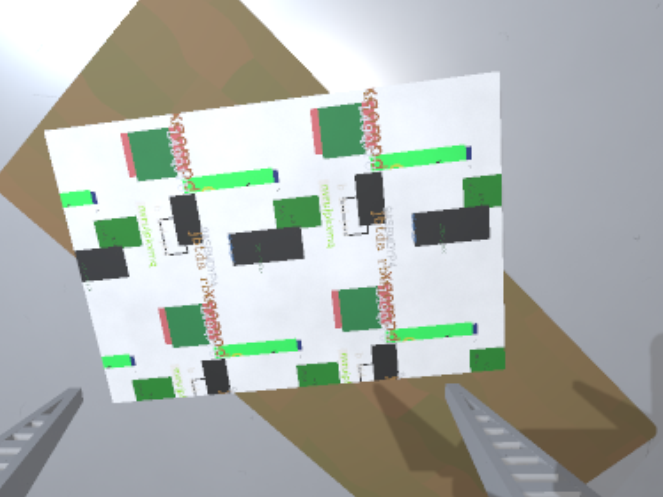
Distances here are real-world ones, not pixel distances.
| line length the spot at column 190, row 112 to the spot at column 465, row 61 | 17.7 centimetres |
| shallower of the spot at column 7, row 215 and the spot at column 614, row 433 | The spot at column 7, row 215 |
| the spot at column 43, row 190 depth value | 30.6 centimetres |
